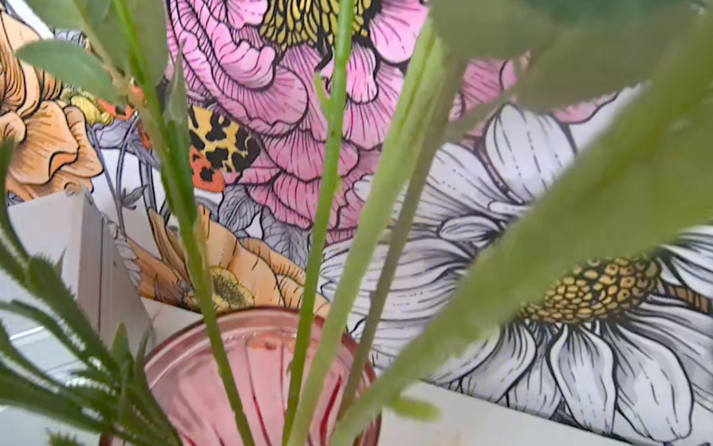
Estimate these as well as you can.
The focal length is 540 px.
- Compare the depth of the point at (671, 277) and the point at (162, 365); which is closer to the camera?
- the point at (162, 365)
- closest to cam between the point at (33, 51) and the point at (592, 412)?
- the point at (33, 51)
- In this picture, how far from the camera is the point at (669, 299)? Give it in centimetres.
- 32.1 centimeters
